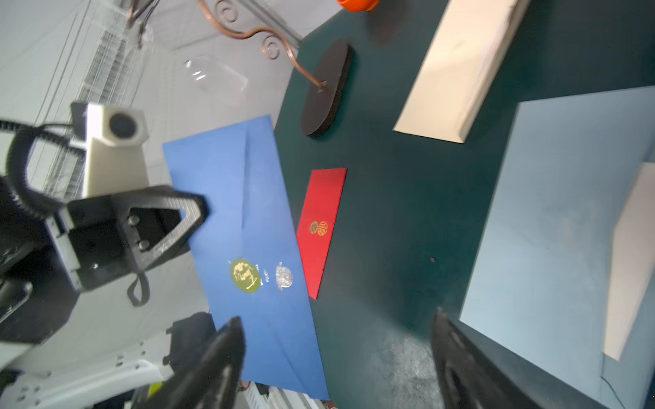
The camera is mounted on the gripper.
(1) So if the red envelope @ (321, 199) were to go to where the gold seal sticker @ (244, 273) is, what's that move in the camera's left/right, up/down and forward/back?
Solution: left by 5.4 cm, then down by 6.1 cm, then back by 26.5 cm
(2) Is the gold seal sticker less than 2 cm wide from edge to edge?
Solution: no
